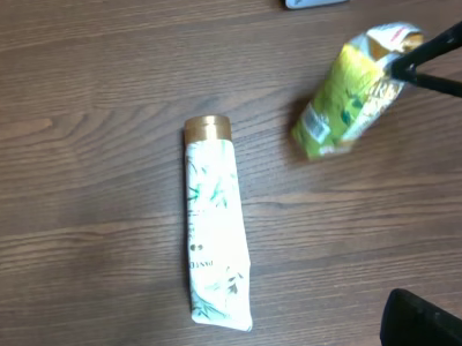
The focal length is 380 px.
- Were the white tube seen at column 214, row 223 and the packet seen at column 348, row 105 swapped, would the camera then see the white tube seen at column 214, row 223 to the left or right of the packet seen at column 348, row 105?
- right
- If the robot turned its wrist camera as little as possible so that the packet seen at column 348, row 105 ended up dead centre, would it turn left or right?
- right
